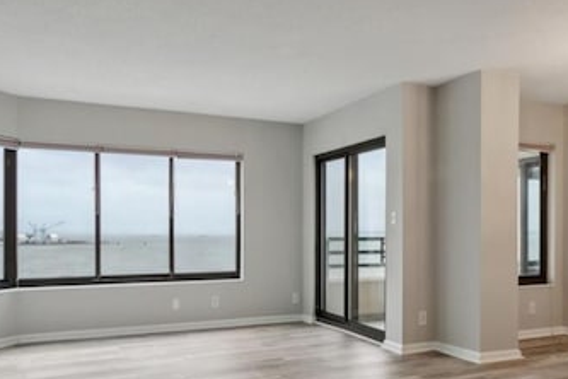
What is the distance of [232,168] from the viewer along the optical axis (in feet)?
22.0

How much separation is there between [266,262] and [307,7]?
3.90m

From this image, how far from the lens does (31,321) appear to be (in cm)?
551

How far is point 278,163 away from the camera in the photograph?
6.87 m

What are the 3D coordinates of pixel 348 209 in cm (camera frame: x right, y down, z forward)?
(75, 24, 608)

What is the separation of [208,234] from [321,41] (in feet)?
10.8

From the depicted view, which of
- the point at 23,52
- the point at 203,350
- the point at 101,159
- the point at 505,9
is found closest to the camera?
the point at 505,9

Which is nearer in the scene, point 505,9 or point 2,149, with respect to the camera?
point 505,9

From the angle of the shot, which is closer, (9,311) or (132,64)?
(132,64)

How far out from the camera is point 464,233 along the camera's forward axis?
15.9 ft

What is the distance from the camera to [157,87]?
5.32 m

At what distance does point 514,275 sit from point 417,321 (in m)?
1.00

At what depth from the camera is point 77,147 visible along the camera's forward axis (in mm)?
5857

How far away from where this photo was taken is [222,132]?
6585mm

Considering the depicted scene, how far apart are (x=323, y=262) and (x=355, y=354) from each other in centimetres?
180

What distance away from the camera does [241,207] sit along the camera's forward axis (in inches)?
262

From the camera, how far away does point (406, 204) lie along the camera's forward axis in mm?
5109

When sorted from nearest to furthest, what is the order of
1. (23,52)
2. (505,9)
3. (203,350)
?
(505,9), (23,52), (203,350)

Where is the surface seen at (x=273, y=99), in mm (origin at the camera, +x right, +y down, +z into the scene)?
(-109, -952, 5764)

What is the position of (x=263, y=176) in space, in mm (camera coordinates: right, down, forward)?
(-261, -150, 6762)

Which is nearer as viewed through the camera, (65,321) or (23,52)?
(23,52)

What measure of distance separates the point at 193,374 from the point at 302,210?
10.2ft

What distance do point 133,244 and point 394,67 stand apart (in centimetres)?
359
